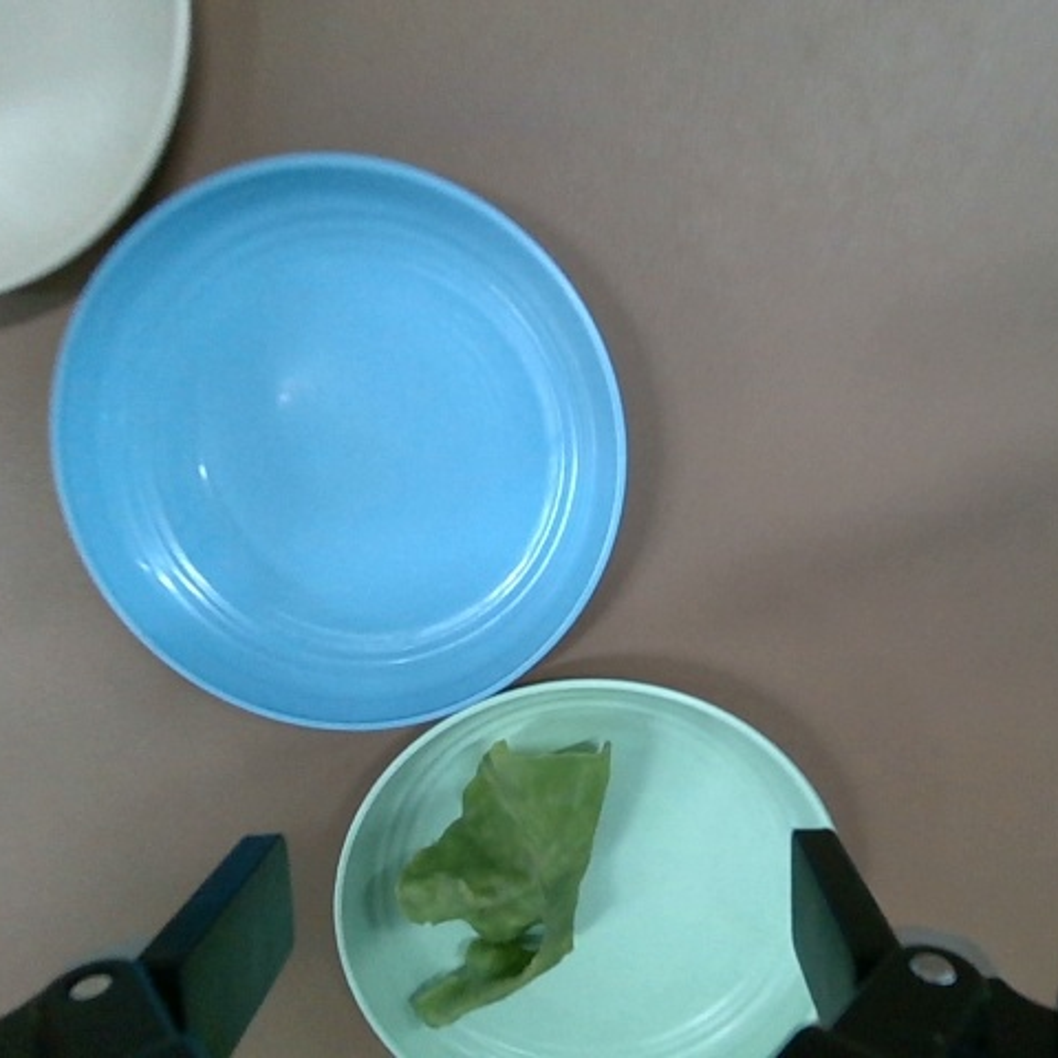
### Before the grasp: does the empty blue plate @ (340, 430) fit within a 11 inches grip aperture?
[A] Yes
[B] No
[A]

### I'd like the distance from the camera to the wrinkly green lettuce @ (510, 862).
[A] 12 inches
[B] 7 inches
[A]

